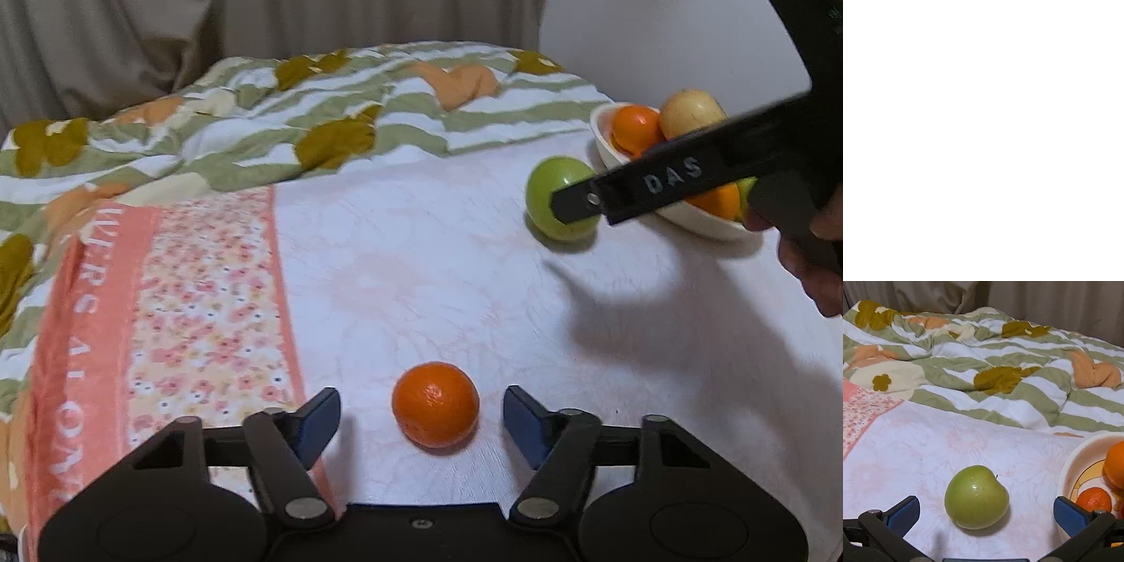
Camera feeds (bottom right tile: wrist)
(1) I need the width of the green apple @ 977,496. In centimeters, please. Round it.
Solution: 5cm
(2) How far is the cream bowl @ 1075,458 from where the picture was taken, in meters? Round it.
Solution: 0.21m
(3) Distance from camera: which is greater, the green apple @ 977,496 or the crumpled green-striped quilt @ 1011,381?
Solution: the crumpled green-striped quilt
